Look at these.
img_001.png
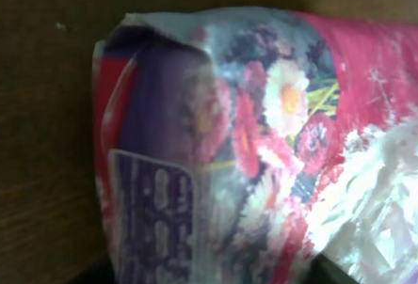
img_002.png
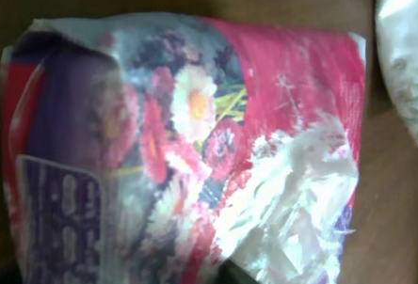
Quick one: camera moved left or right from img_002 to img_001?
left
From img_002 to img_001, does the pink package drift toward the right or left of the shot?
right
